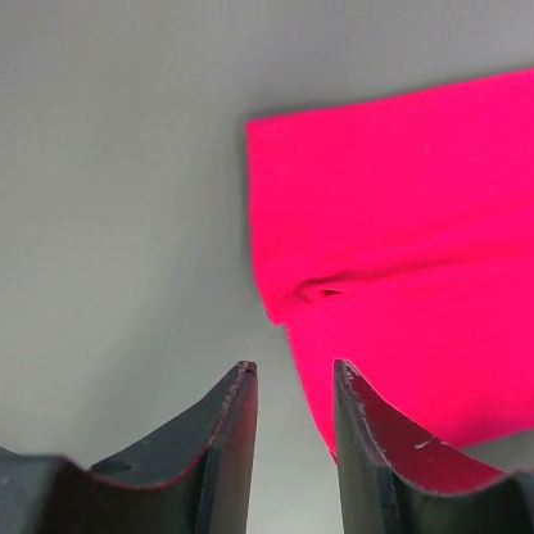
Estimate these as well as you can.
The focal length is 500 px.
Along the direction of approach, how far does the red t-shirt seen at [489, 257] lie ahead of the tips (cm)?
12.3
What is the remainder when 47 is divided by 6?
The remainder is 5, because 6 times 7 is 42 and 47 minus 42 is 5.
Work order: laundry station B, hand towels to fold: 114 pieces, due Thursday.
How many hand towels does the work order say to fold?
The work order says to fold 114 pieces.
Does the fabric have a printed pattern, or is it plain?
Plain, with some creases
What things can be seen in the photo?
A folded piece of bright pinkish-red cloth on a grey surface, and two dark gripper fingers.
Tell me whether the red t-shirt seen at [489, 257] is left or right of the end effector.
right
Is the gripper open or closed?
Open
